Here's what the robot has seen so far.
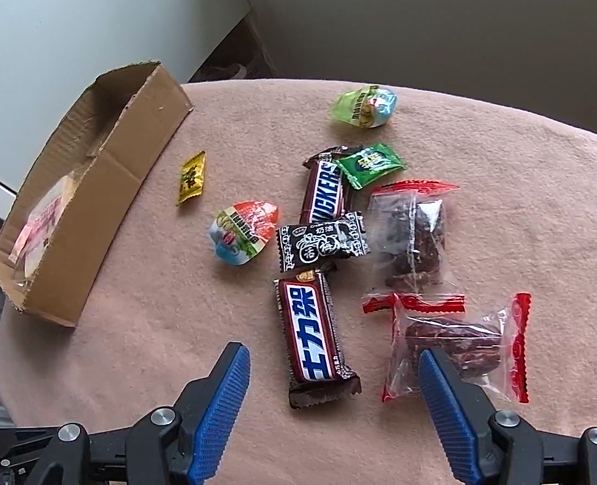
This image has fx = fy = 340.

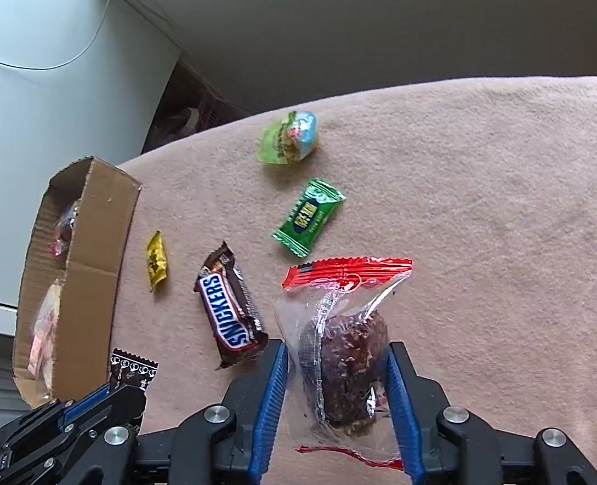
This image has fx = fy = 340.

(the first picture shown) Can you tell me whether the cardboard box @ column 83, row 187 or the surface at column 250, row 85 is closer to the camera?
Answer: The cardboard box @ column 83, row 187
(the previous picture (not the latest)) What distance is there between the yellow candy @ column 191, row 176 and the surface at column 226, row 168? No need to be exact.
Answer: 3 centimeters
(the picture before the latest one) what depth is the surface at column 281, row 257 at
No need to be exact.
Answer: 19 centimeters
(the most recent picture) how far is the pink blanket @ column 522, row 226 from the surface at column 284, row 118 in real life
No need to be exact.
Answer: 17 centimeters
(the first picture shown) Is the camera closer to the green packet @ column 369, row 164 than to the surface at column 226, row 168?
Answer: Yes
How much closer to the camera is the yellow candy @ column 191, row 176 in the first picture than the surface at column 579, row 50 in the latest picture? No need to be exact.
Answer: 18 centimeters
